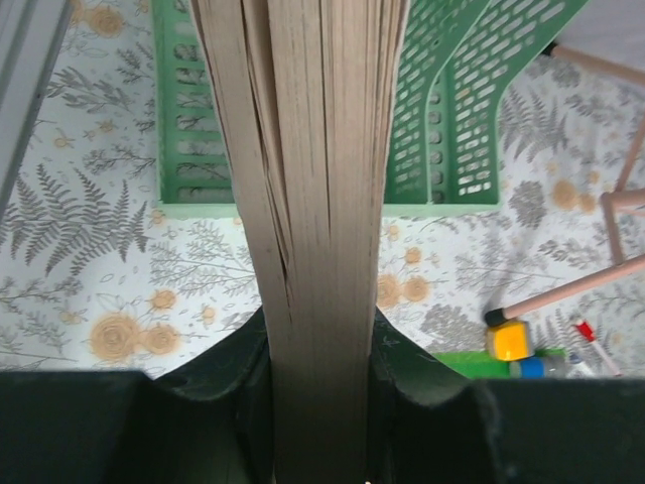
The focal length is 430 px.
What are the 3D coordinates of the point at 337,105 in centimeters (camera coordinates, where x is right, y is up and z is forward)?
(0.2, 2.3, 7.3)

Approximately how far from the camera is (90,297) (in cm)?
40.6

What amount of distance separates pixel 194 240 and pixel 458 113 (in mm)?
324

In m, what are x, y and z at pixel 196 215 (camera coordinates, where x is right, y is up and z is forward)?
(-0.115, 0.024, 0.396)

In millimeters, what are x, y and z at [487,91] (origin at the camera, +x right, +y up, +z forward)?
(177, 162, 463)

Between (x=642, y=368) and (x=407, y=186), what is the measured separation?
462mm

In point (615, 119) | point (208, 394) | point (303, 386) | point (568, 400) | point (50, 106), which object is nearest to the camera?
point (568, 400)

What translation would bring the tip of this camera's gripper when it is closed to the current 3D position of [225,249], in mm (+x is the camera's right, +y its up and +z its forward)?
(-98, 13, 293)

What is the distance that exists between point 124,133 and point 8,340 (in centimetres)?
21.5

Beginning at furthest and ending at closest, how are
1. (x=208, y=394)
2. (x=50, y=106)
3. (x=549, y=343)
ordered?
(x=549, y=343), (x=50, y=106), (x=208, y=394)

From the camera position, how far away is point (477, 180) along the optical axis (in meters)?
0.46

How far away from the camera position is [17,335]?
1.275ft

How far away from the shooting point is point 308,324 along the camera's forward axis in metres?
0.09

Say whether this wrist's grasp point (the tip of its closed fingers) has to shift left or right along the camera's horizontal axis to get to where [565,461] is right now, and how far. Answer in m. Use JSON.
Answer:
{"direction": "right", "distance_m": 0.017}

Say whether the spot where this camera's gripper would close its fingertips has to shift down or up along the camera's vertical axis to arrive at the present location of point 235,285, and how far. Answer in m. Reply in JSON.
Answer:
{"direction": "down", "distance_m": 0.025}

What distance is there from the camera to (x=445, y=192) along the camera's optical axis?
50.9 centimetres

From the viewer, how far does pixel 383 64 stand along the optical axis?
7.1 cm

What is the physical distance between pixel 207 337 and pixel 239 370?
14.72 inches

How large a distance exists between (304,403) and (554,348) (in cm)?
56.3

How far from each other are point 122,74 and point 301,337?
1.375 ft

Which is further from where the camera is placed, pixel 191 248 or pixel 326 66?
pixel 191 248

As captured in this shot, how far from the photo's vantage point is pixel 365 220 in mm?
83

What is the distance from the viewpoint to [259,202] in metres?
0.08

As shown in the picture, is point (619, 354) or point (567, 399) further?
point (619, 354)

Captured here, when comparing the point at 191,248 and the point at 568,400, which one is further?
the point at 191,248

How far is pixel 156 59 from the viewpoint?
38.2 centimetres

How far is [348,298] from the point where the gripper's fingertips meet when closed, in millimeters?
61
